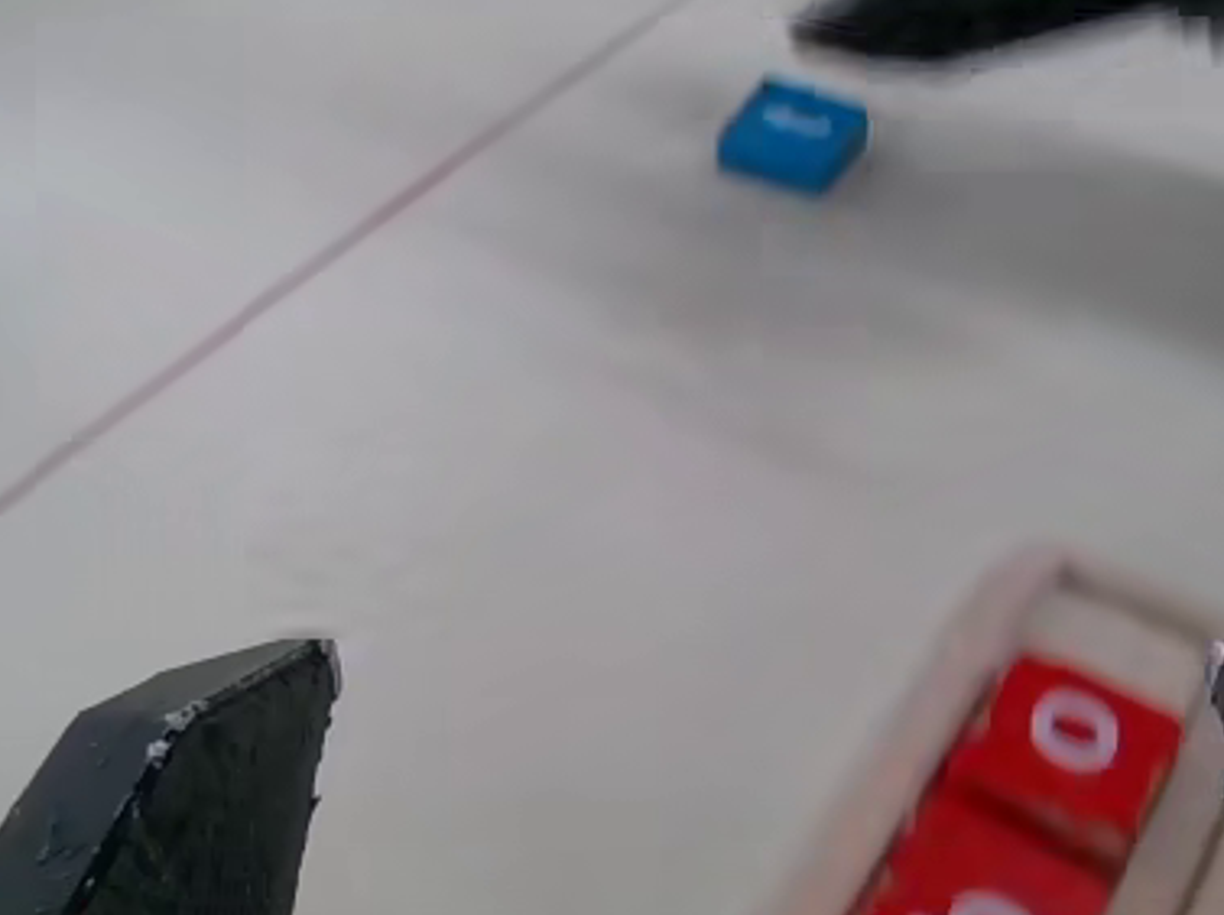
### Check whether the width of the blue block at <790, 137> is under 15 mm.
No

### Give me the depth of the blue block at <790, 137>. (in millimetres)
326

